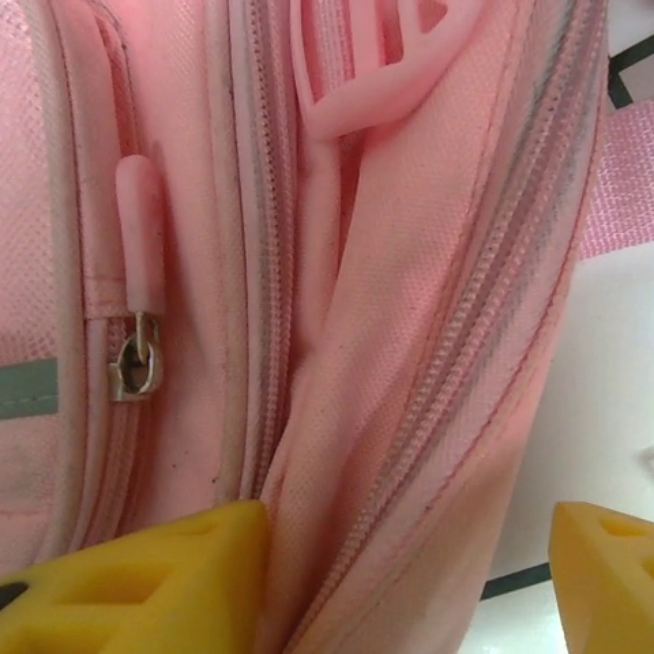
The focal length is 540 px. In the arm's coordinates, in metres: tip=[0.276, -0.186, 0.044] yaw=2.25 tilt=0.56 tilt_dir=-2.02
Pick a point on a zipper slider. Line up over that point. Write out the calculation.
Zipper slider: at (136, 371)
Spot straight below the gripper: (410, 526)
Error right in the picture ≈ -0.050 m
Error up in the picture ≈ 0.027 m
Picture right, in the arm's axes = (cos(yaw), sin(yaw)) = (cos(2.25), sin(2.25)) = (-0.628, 0.778)
Picture up, in the arm's axes = (-sin(yaw), cos(yaw)) = (-0.778, -0.628)
Move = error right × picture right + error up × picture up = -0.050 × (-0.628, 0.778) + 0.027 × (-0.778, -0.628) = (0.010, -0.056) m
Target = tip + move = (0.276, -0.186) + (0.010, -0.056) = (0.286, -0.242) m
Length of the move = √(0.010² + (-0.056)²) = 0.057 m
Lined up before the move (within 0.02 m)? 0.057 ≥ 0.02, so no
